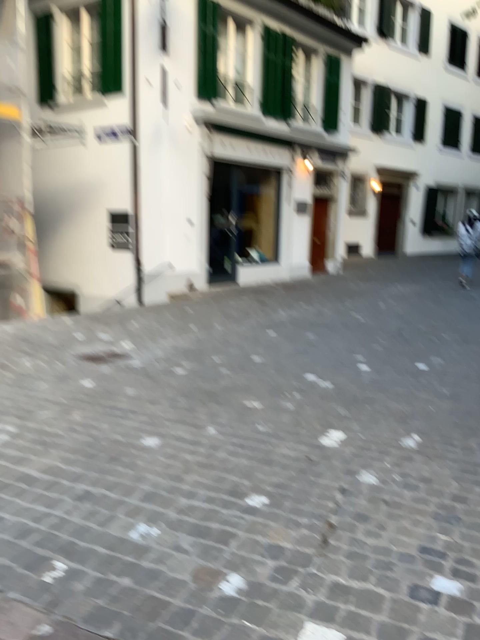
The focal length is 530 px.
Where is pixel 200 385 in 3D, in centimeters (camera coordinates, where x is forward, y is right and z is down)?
(409, -30, 55)

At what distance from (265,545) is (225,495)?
41 cm

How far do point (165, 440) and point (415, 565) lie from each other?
1.51 meters

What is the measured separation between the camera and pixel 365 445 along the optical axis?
9.61ft

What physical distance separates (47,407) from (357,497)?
6.96 ft

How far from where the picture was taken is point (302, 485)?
2459 mm

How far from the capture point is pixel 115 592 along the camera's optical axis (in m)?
1.74

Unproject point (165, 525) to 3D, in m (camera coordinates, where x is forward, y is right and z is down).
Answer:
(2.12, -0.29, 0.84)

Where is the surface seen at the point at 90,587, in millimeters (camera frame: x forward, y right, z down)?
(1766, -493, 909)

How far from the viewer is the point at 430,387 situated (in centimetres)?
409

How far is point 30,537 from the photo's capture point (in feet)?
6.71

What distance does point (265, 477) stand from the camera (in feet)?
8.31

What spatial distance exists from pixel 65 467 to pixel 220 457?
768 millimetres

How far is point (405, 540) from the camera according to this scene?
2.03m

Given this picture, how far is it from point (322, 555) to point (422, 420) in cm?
168

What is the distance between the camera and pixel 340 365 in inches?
186

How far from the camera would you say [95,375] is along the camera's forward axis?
14.2 feet
